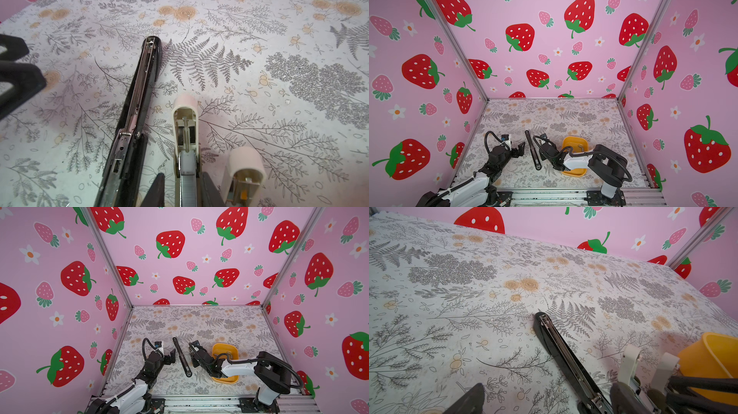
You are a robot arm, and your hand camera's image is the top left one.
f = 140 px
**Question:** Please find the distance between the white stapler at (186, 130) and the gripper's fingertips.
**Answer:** 4.1 centimeters

